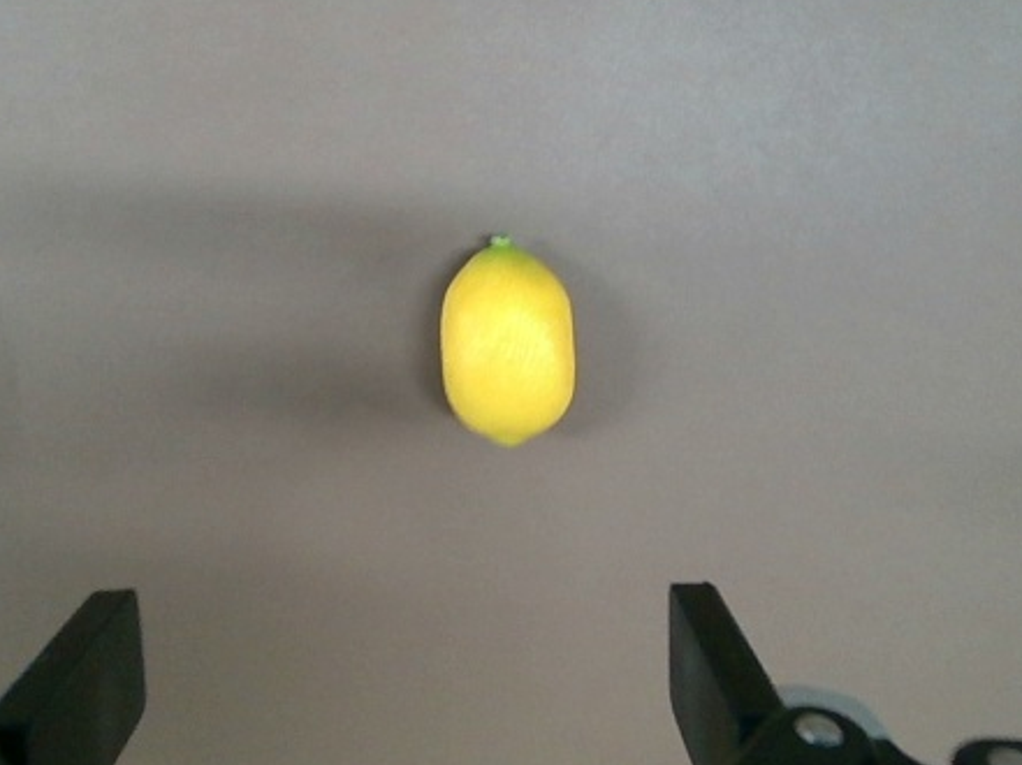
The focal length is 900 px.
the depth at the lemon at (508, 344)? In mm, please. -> It's 372mm away.
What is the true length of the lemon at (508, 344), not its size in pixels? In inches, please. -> Around 3.6in, longest side.
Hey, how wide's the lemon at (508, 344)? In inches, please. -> I'd say 2.3in.
